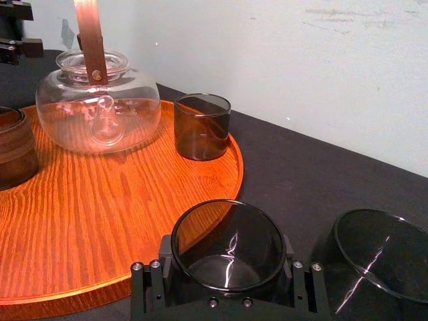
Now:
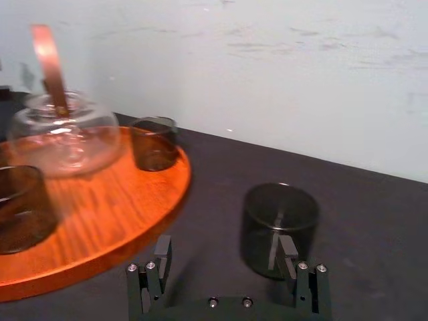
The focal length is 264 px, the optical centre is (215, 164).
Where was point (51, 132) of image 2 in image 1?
[83, 100]
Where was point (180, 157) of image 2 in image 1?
[231, 147]
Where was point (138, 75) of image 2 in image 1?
[186, 42]
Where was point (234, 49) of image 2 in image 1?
[313, 16]
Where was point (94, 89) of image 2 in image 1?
[135, 54]
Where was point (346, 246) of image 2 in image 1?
out of view
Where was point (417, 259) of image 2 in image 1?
out of view
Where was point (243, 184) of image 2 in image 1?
[308, 193]
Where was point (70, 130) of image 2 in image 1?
[105, 100]
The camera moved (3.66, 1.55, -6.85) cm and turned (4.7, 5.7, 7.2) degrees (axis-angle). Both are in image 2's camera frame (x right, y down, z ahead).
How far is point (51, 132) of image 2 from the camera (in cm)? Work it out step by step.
Same point in image 1: (83, 100)
Lens distortion: small
With the camera's turn undone = (83, 100) rotated by (-4.7, -5.7, -7.2) degrees = (44, 139)
Shift in x = 44 − 51 = -7 px, too small to triangulate
Estimated depth ≈ 32.4 cm
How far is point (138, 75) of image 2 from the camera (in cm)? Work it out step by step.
Same point in image 1: (186, 42)
Lens distortion: small
With the camera's turn undone = (186, 42) rotated by (-4.7, -5.7, -7.2) degrees = (147, 71)
Shift in x = 147 − 138 = 9 px, too small to triangulate
Estimated depth ≈ 54.6 cm
